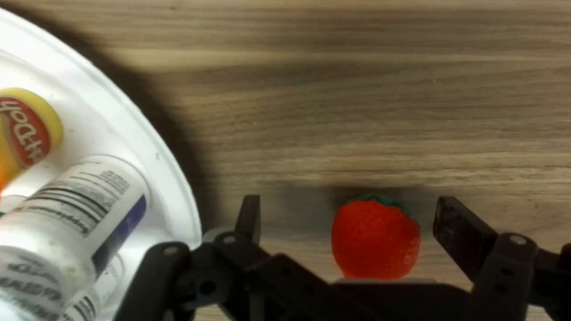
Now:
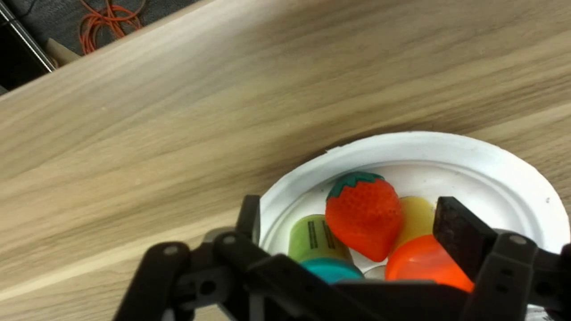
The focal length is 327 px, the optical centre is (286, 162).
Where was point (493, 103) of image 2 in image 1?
[119, 13]
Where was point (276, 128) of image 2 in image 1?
out of view
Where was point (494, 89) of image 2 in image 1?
out of view
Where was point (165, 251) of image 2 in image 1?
on the gripper
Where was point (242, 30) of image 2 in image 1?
out of view
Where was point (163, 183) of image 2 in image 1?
out of view
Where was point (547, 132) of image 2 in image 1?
[192, 81]
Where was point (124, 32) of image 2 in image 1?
out of view
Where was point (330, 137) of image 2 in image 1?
out of view
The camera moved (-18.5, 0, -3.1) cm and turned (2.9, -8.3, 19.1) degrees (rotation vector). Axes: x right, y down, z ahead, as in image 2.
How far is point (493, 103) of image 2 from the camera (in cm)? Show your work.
Match in image 1: (119, 13)
Lens distortion: small
Without the rotation = (119, 13) rotated by (-2.9, 8.3, -19.1) degrees = (144, 91)
Shift in x = 144 - 493 = -349 px
Pixels from centre = 144 - 286 = -142 px
Depth = (focal length * move right - pixels from centre * move ahead) / shift = (327 * (-18.5) - (-142) * (-3.1)) / (-349) = (-6049.5 - 440.2) / (-349) = -6489.7 / (-349) = 18.6 cm
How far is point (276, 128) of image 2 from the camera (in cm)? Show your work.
Match in image 1: out of view, so can't triangulate
Depth by eye ~ 19.5 cm
